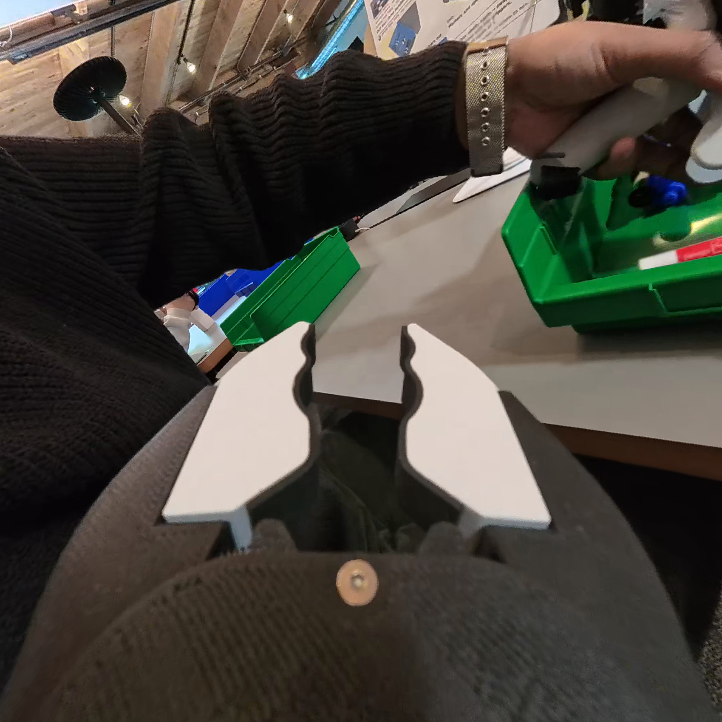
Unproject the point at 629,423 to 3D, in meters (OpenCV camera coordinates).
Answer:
(0.149, 0.034, 0.193)

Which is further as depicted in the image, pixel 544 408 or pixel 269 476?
pixel 544 408

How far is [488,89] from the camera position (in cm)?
19.9

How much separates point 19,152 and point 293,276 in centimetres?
43.1

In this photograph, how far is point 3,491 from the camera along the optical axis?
0.147m

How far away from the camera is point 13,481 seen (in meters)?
0.151

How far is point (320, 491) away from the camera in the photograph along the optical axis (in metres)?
0.332

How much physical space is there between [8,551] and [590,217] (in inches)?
16.90

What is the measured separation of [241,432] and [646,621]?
7.8 centimetres

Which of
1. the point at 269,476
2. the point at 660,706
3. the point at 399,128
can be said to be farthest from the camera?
the point at 399,128

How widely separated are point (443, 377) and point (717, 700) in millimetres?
839

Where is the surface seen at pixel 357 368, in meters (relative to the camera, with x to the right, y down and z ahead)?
(-0.005, 0.008, 0.440)

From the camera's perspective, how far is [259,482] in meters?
0.070

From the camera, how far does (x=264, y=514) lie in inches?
2.65

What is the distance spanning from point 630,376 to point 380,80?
0.829 feet

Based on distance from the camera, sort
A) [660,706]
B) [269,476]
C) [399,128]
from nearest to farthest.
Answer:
[660,706] → [269,476] → [399,128]

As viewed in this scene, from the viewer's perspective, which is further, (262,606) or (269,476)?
(269,476)

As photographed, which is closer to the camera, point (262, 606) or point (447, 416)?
point (262, 606)

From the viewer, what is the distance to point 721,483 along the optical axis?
8.42 inches

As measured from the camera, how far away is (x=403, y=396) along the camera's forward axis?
4.26 inches

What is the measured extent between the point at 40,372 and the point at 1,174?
0.473ft

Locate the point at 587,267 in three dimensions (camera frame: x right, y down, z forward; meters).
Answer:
(0.188, -0.079, 0.281)

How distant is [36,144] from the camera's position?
0.791ft
